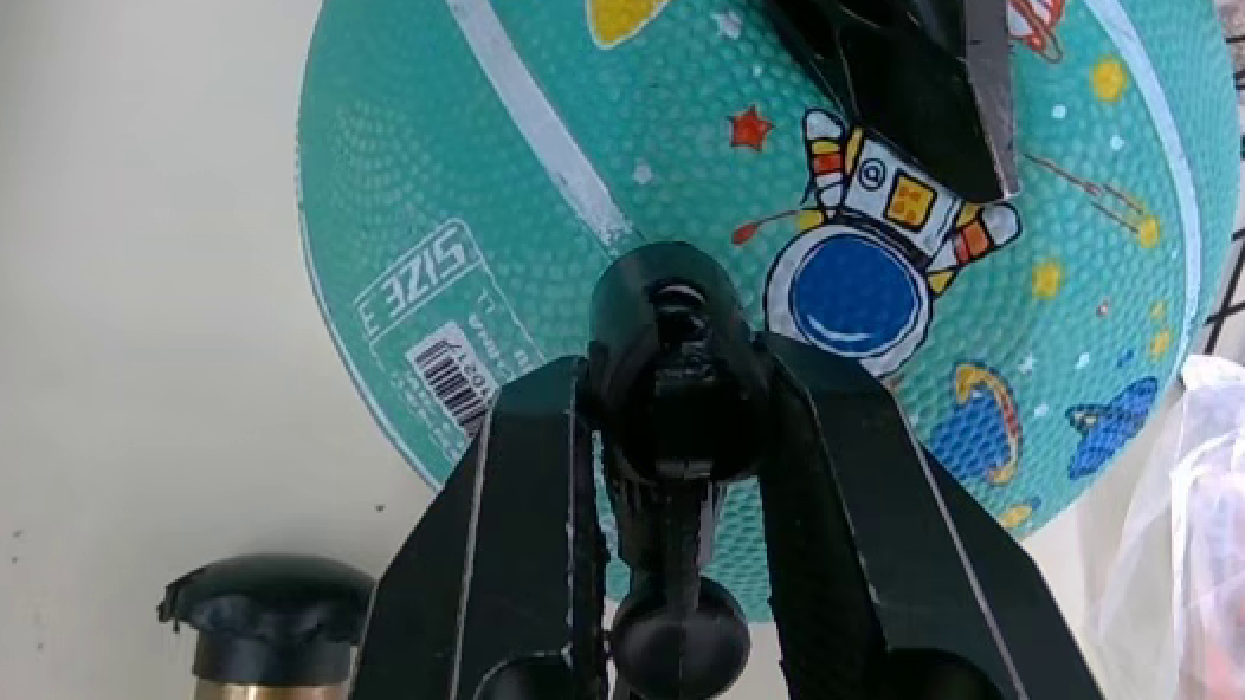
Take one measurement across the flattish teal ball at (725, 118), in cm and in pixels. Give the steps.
Physical span ≈ 13.2 cm
Opposite edges: (307, 81), (1235, 164)
Apparent span = sqrt((1235 - 307)^2 + (164 - 81)^2) = 932 px
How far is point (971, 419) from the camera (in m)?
0.115
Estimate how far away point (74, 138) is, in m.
0.227
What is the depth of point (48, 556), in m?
0.204
